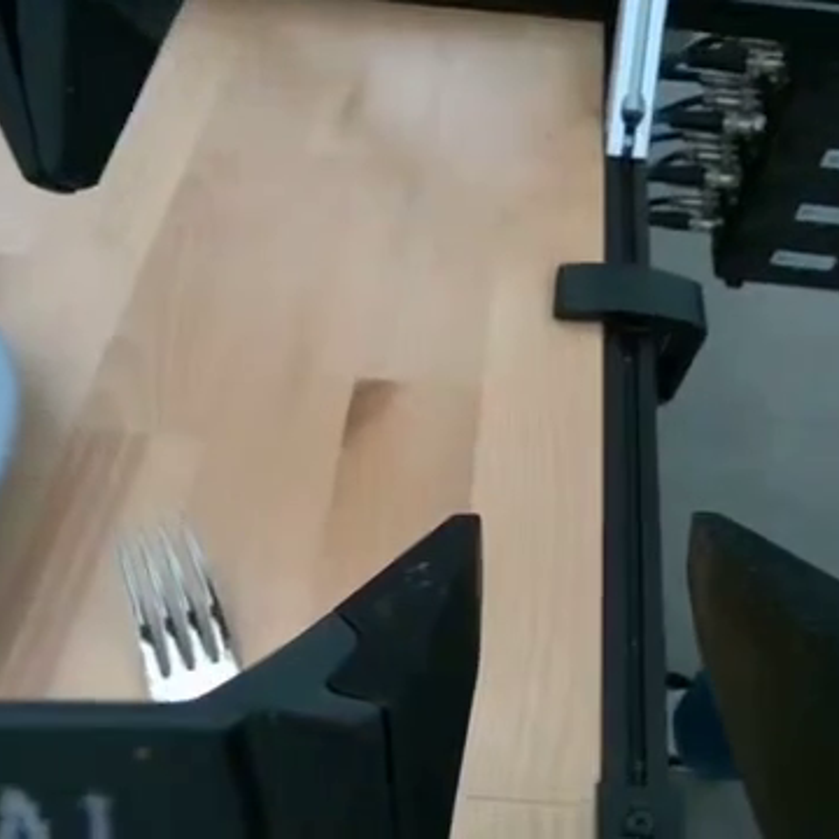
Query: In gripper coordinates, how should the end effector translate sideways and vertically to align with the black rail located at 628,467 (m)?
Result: right by 0.031 meters, down by 0.050 meters
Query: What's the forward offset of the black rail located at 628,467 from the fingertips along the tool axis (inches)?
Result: about 6.0 inches
